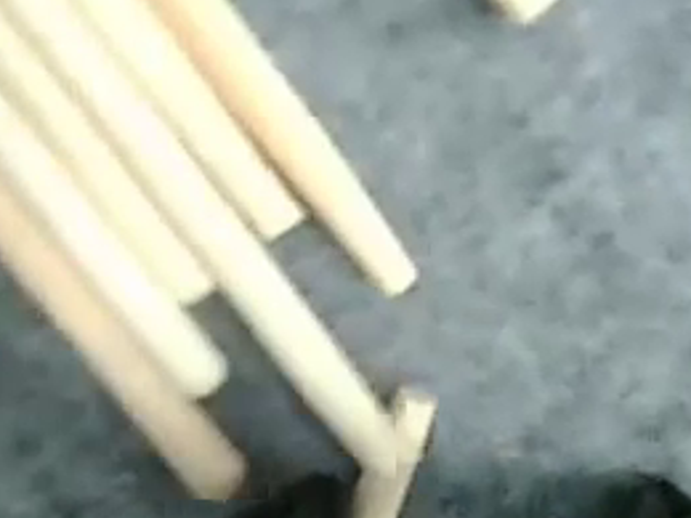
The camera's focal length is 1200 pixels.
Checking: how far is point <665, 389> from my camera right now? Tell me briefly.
11.2 centimeters or so.
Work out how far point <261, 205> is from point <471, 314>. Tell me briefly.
Approximately 2.2 centimeters.
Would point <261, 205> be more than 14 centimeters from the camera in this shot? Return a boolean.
False
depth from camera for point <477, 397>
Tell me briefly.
About 11.5 centimeters.
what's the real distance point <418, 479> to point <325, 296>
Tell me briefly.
The distance is about 2.1 centimeters.
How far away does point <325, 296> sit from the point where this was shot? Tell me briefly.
About 11.4 centimeters from the camera.
